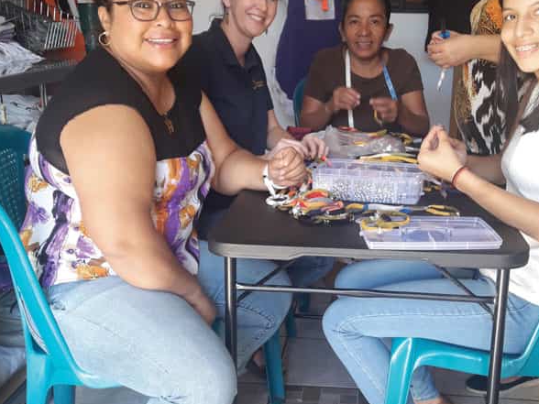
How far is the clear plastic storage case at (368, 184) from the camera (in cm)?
154.1
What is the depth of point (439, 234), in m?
1.301
